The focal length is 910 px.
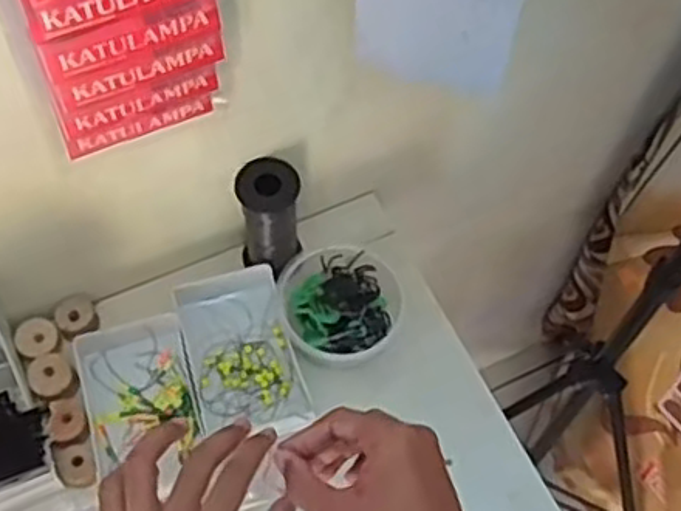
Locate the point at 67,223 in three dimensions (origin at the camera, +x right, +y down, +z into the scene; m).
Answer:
(-0.202, -0.023, 0.675)

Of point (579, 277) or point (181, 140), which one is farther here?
point (579, 277)

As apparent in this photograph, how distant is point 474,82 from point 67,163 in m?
0.267

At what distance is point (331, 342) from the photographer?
71.2 centimetres

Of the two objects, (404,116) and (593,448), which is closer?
(404,116)

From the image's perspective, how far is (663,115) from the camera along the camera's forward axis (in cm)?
94.6

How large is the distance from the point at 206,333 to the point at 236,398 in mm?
61

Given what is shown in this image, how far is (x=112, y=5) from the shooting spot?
46.9cm

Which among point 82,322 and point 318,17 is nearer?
point 318,17

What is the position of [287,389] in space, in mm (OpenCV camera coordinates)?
(-42, 106, 722)

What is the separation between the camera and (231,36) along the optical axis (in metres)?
0.566

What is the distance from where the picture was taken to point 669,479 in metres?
1.178

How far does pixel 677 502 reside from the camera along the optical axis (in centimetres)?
116.8

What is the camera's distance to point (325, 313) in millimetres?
715

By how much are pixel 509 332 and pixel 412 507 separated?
89.3cm

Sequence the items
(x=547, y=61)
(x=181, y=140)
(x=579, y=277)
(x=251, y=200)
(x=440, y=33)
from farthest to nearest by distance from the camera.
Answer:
(x=579, y=277) → (x=547, y=61) → (x=251, y=200) → (x=181, y=140) → (x=440, y=33)

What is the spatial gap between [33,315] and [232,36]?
0.296m

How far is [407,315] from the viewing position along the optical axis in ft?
2.375

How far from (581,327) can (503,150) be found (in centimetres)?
41.5

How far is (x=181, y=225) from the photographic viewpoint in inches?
28.21

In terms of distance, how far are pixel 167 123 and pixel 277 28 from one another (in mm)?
95

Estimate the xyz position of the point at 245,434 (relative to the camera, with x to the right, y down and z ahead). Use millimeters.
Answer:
(-56, 105, 536)

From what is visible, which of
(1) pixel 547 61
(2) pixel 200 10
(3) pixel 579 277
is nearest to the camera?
(2) pixel 200 10
